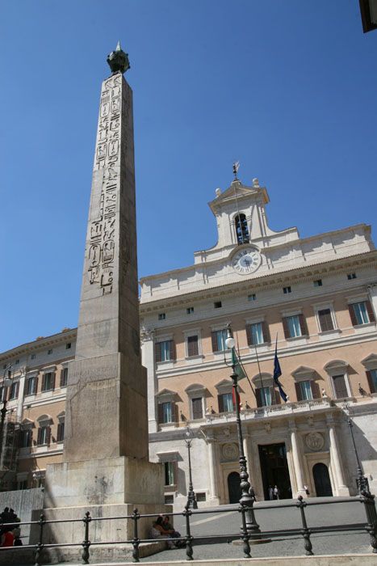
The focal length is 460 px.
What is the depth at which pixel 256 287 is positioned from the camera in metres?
29.5

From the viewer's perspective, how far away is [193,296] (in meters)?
30.5

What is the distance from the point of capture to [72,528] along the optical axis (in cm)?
744

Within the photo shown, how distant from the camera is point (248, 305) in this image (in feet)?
96.9

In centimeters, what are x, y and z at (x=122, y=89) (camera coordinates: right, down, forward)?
(-183, -534, 1277)

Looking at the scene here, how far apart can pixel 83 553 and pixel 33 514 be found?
1.97 m

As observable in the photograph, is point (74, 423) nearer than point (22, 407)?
Yes

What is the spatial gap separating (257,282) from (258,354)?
453 cm

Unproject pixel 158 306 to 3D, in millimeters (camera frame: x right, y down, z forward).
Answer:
(-2029, 1563, 31422)

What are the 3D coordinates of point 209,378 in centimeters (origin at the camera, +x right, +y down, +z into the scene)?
(130, 588, 2866)

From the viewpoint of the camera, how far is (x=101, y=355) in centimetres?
897

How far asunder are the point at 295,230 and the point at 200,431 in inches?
555

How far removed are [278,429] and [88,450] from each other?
1936cm

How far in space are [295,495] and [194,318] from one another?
1198cm

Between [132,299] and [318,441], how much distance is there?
1873cm

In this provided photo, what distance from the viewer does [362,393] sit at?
81.7ft

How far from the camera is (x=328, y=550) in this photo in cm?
632

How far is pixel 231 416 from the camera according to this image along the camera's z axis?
2656 centimetres

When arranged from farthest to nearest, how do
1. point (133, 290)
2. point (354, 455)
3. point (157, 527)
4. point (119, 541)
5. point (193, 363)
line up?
point (193, 363), point (354, 455), point (133, 290), point (157, 527), point (119, 541)

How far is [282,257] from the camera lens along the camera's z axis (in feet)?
98.5

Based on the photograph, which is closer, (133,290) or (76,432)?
(76,432)

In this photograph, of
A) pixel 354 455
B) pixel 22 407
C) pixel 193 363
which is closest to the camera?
pixel 354 455

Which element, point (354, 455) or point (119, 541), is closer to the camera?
point (119, 541)
